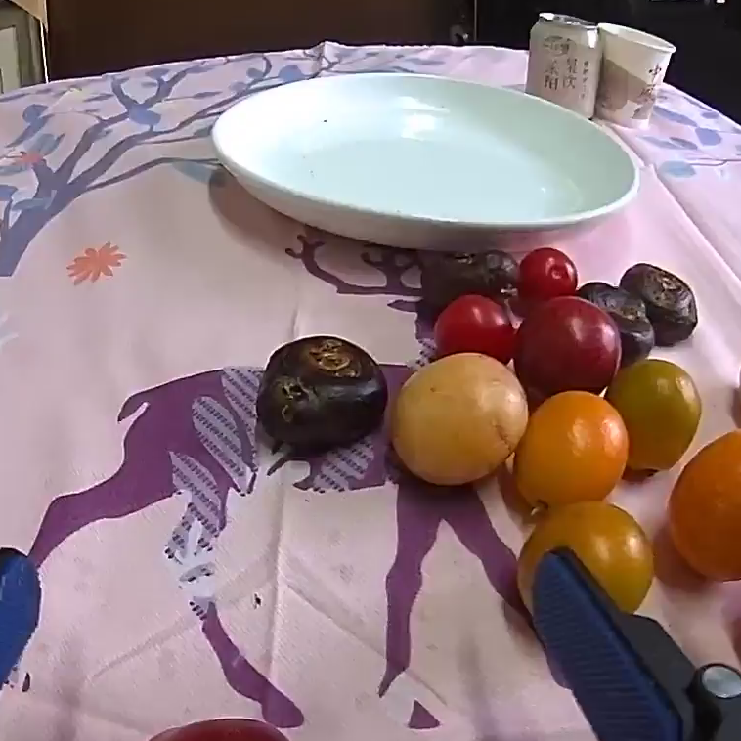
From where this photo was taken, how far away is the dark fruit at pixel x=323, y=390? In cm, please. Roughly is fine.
The depth is 20 centimeters.
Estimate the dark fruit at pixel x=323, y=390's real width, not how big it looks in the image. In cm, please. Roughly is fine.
Around 4 centimeters, I'd say.
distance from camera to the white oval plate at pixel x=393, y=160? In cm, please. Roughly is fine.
Roughly 36 centimeters.
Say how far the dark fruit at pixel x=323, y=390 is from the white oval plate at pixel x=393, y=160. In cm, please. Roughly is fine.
Around 23 centimeters.
